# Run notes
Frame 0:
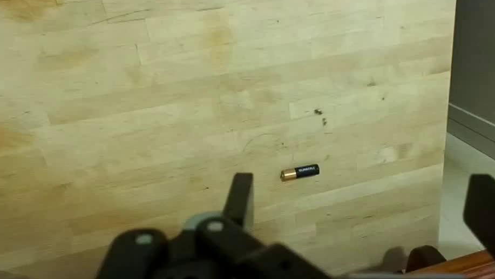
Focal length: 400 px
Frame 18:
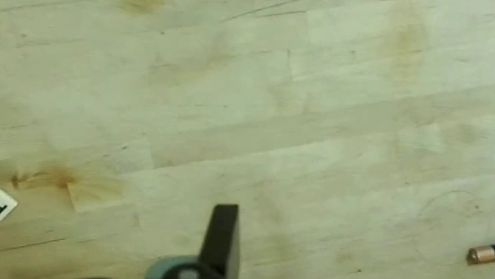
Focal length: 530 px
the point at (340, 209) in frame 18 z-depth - 16.0 inches
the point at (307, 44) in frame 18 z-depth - 14.4 inches
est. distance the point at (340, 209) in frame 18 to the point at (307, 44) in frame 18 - 5.1 inches
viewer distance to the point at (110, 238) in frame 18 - 15.3 inches
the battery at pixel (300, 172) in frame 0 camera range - 20.5 inches
